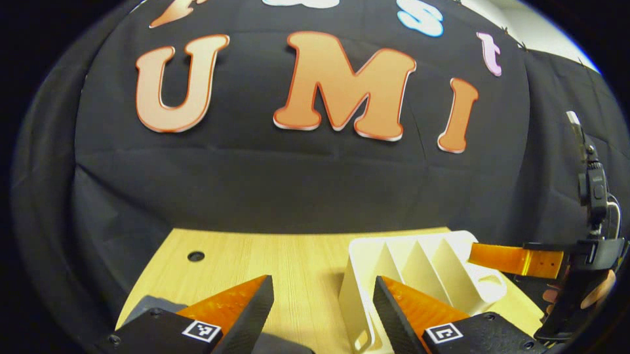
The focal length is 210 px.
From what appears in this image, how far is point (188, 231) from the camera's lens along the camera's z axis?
0.62 meters

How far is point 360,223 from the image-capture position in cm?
70.0

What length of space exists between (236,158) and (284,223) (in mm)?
285

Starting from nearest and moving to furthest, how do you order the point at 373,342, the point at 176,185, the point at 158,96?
the point at 373,342, the point at 158,96, the point at 176,185

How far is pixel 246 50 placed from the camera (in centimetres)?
43.9

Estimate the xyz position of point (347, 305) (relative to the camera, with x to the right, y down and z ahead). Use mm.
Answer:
(65, 292, 344)

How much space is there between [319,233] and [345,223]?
9.8 cm

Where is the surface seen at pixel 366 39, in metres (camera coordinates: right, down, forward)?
(0.139, -0.448, 0.461)

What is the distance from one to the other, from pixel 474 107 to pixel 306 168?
0.66 m

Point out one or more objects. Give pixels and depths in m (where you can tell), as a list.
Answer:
- wooden table (290,263): 0.540 m
- white bookshelf (429,263)

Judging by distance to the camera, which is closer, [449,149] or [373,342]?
[373,342]

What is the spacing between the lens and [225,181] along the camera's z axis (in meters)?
0.58

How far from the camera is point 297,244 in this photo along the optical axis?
2.084 feet

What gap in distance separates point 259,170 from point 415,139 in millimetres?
478

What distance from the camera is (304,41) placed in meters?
0.45

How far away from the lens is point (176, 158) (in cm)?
53.0

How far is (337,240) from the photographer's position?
671 mm
